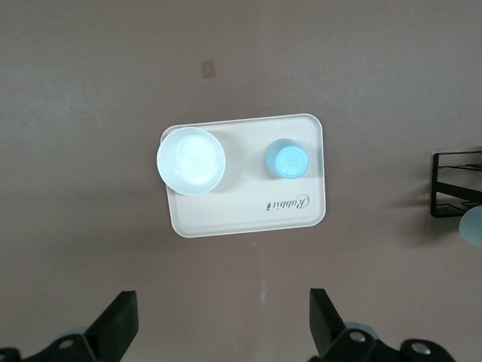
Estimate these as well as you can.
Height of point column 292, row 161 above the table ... 10 cm
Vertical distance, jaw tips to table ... 42 cm
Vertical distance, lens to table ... 57 cm
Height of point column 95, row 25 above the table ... 0 cm
